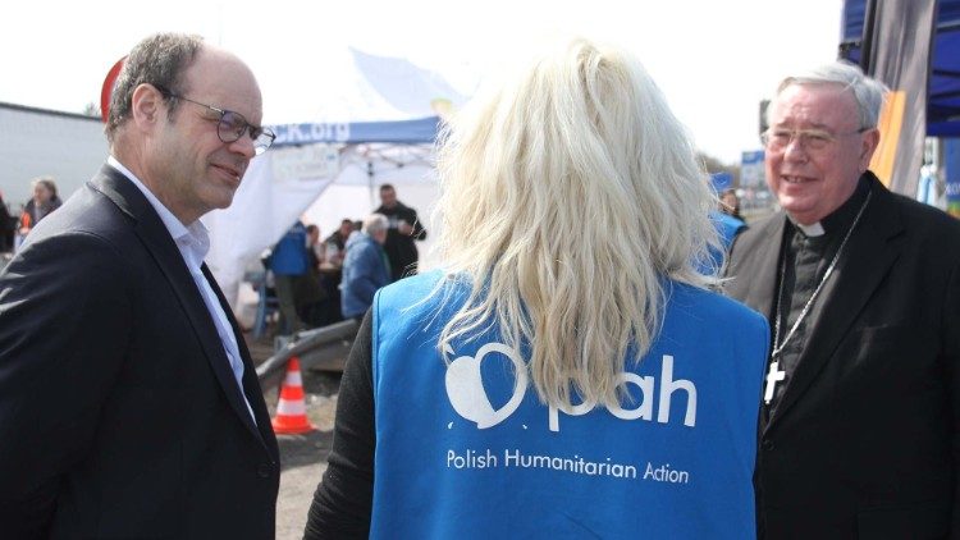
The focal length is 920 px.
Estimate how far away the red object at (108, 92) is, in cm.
291.0
